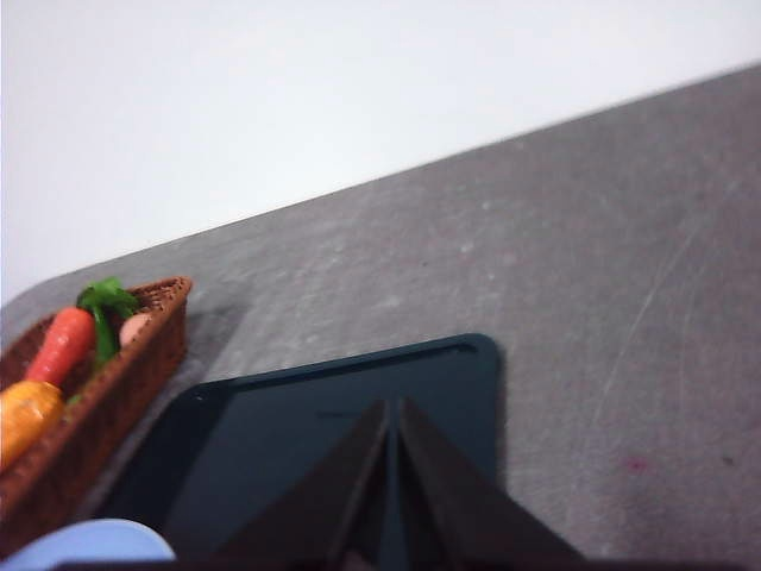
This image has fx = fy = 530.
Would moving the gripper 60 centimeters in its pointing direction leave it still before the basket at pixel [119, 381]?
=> no
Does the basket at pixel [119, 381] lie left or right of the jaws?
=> left
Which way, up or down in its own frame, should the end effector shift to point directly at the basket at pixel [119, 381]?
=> down
